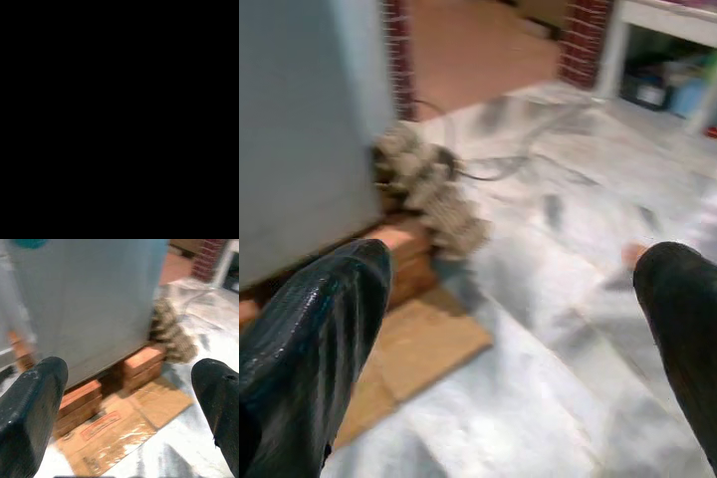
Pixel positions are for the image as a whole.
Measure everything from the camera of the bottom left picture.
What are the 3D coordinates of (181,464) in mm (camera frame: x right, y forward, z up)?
(236, 774, -405)

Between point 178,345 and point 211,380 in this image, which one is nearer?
point 211,380

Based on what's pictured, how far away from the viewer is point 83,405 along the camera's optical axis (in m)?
0.770

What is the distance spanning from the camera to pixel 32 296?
16.52 inches

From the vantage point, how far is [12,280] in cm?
40.8

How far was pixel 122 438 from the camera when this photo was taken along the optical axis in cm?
82.1

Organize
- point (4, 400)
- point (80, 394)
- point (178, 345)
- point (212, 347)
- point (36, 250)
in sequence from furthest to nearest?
point (212, 347) > point (178, 345) > point (80, 394) > point (36, 250) > point (4, 400)

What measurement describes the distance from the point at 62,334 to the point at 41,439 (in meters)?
0.483

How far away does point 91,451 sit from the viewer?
779 millimetres

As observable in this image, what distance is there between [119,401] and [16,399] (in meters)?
0.884

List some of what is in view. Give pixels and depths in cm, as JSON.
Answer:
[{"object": "reddish printed stamp", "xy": [101, 424], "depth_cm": 85.2}]

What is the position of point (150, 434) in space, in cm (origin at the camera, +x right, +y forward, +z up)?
(12.6, 83.8, -31.3)

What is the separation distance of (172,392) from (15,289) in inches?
30.98

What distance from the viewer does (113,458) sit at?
2.532 feet

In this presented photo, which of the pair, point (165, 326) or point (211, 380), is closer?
point (211, 380)

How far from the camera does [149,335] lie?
3.009 feet

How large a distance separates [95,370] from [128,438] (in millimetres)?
316

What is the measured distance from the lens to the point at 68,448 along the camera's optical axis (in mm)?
780
